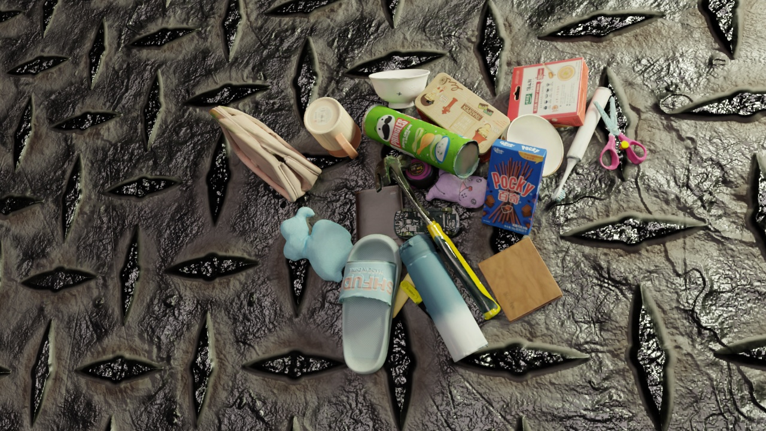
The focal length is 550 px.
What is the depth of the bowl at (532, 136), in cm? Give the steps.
Opposite edges: (512, 120), (559, 166)
Physical size ≈ 11.5 cm
Size in the image = √((559 − 512)² + (166 − 120)²) = 66 px
Depth = focal length × physical size ÷ size in the image = 550 × 11.5 ÷ 66 = 95.8 cm
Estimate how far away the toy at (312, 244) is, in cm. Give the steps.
Opposite edges: (281, 224), (346, 260)
Physical size ≈ 14.2 cm
Size in the image = √((346 − 281)² + (260 − 224)²) = 74 px
Depth = focal length × physical size ÷ size in the image = 550 × 14.2 ÷ 74 = 105.5 cm
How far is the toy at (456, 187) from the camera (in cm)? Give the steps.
Opposite edges: (429, 189), (484, 199)
Physical size ≈ 10.2 cm
Size in the image = √((484 − 429)² + (199 − 189)²) = 56 px
Depth = focal length × physical size ÷ size in the image = 550 × 10.2 ÷ 56 = 100.2 cm
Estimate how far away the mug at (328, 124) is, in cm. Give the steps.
Opposite edges: (311, 102), (357, 155)
Physical size ≈ 13.8 cm
Size in the image = √((357 − 311)² + (155 − 102)²) = 70 px
Depth = focal length × physical size ÷ size in the image = 550 × 13.8 ÷ 70 = 108.4 cm
